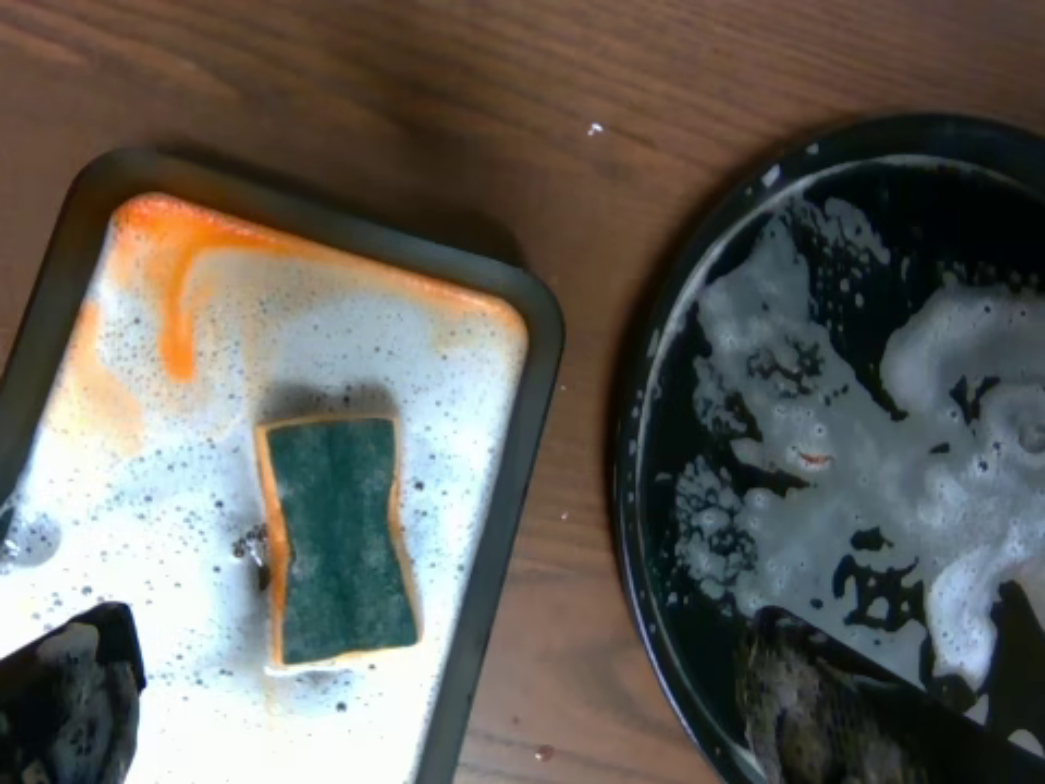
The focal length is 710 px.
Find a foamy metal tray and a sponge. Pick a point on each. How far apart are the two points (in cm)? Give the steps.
Foamy metal tray: pixel (403, 345), depth ≈ 29.6 cm
Sponge: pixel (327, 456), depth ≈ 26.0 cm
Difference across the image ≈ 5.0 cm
Depth difference = 29.6 - 26.0 = 3.6 cm
Straight-line distance = sqrt(difference across the image^2 + depth difference^2) = sqrt(5.0^2 + 3.6^2) = 6.2 cm
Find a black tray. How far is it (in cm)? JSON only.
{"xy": [133, 173], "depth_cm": 26.8}
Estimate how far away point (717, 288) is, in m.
0.32
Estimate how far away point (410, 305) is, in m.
0.30
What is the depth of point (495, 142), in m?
0.32
